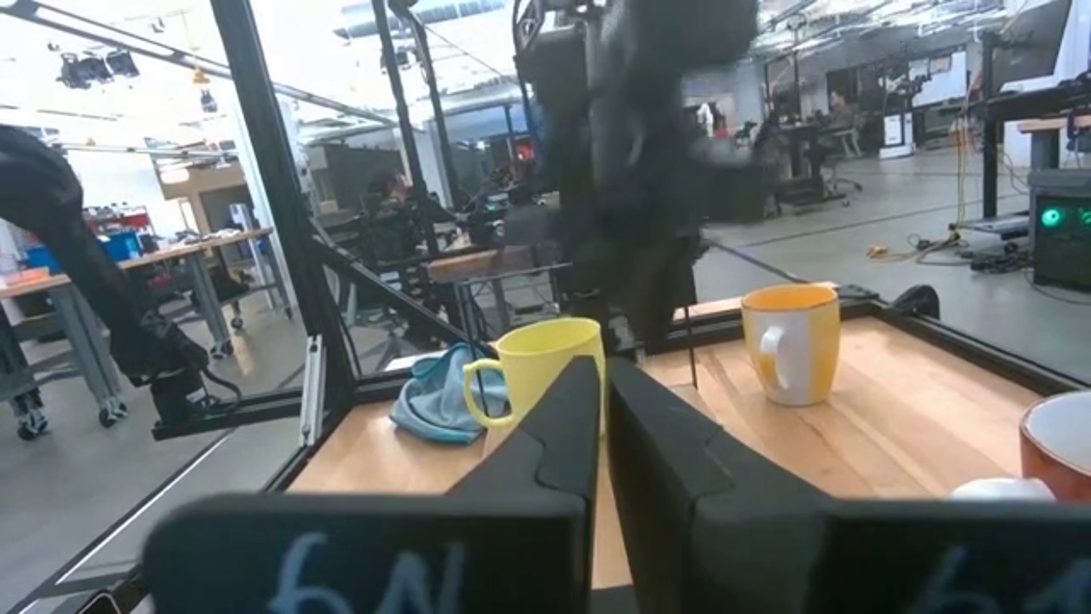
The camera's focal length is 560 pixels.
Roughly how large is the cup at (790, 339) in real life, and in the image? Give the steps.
Actual size ≈ 12.4 cm
Edge pixels: (790, 285), (790, 405)
Apparent size = 405 − 285 = 120 px
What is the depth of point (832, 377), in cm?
54.7
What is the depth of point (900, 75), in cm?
453.4
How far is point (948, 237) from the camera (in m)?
3.41
